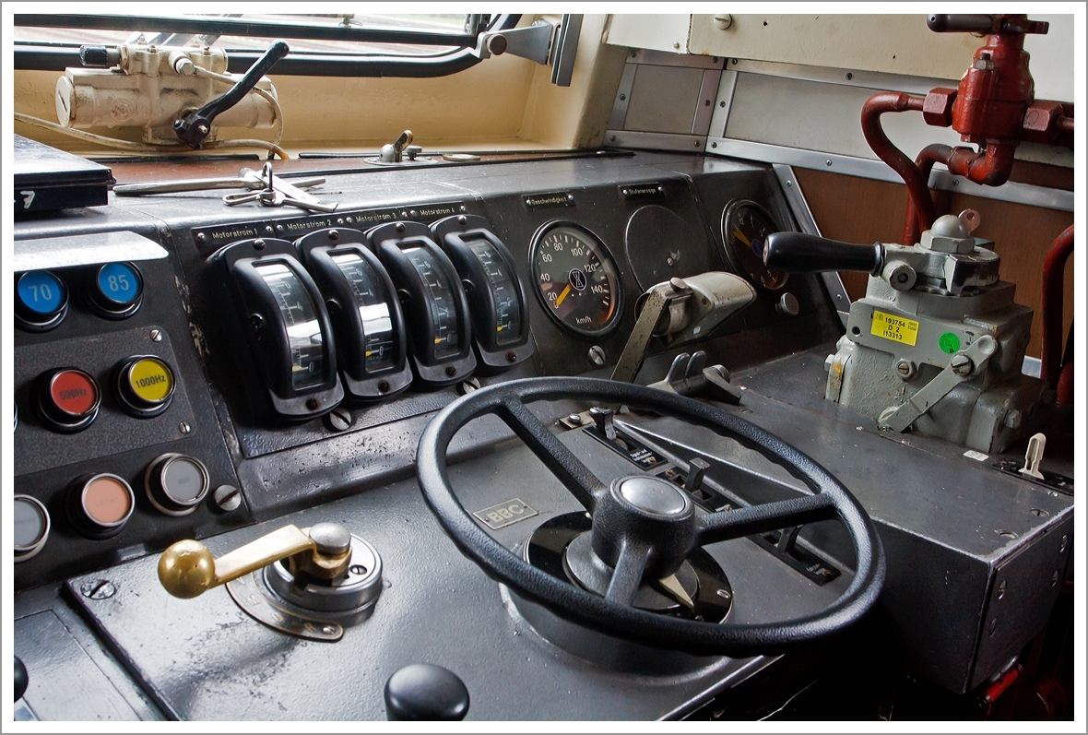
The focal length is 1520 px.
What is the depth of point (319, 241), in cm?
157.1
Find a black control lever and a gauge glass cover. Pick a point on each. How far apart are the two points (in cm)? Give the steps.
Black control lever: pixel (820, 254), depth ≈ 159.9 cm
Gauge glass cover: pixel (297, 325), depth ≈ 148.4 cm
Offset in the image plane ≈ 53.5 cm
Depth offset = 159.9 - 148.4 = 11.5 cm
Total distance = √(offset in the image plane² + depth offset²) = √(53.5² + 11.5²) = 54.7 cm
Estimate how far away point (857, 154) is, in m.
2.072
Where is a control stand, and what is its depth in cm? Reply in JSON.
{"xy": [929, 335], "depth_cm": 167.4}
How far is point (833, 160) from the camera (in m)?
2.093
